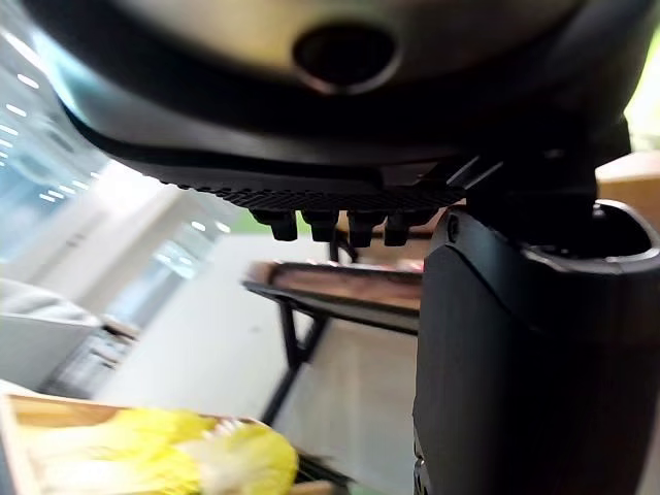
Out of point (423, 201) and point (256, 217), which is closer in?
Point (423, 201)

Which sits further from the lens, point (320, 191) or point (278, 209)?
Point (278, 209)

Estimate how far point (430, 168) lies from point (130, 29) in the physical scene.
4.9 cm

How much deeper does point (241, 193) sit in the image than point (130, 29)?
3.2 cm

